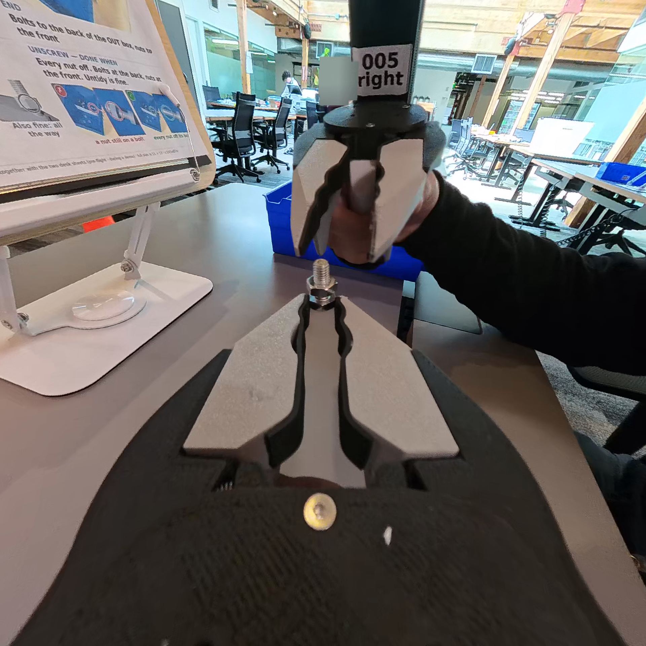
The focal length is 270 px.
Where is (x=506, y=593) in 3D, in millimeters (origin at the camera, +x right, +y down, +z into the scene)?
(28, 41, 41)

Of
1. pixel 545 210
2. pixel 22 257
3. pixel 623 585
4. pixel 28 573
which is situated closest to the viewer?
pixel 28 573

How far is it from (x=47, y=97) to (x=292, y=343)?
0.931ft

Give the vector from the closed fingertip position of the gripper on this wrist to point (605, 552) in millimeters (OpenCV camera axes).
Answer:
(197, 175, 37)

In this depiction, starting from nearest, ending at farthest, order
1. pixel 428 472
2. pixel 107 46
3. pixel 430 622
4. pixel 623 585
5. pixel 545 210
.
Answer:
pixel 430 622
pixel 428 472
pixel 623 585
pixel 107 46
pixel 545 210

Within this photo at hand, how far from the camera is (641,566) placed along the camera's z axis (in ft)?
0.854

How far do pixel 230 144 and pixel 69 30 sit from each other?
3.940 metres

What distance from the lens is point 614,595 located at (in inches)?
6.77

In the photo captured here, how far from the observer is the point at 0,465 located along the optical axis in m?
0.196

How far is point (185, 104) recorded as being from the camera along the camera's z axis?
0.311 meters

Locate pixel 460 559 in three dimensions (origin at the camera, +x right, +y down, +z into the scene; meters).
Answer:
(0.022, 0.039, 0.044)

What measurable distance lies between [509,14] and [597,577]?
315.71 inches

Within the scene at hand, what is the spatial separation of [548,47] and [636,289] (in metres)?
7.547

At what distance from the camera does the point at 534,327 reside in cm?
31.8

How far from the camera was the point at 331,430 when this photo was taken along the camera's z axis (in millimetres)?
241

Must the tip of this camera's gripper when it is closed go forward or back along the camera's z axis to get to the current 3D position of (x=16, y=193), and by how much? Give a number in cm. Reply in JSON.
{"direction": "forward", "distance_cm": 3.1}

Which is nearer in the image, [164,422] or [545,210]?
[164,422]

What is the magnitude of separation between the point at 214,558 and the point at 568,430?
1.128 ft

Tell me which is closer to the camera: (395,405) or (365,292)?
(395,405)

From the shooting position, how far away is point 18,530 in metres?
0.170

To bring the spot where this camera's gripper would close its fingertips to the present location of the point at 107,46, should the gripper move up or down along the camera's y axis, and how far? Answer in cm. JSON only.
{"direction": "up", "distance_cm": 23.1}

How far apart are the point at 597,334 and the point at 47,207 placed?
1.691ft

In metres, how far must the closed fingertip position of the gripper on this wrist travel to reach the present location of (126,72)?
0.306

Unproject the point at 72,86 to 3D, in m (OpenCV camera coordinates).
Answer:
(-0.201, -0.190, 0.218)

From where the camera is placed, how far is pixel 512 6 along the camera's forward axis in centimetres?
464.1

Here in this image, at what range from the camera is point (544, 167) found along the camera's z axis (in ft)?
9.488

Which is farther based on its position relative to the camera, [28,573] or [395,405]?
[28,573]
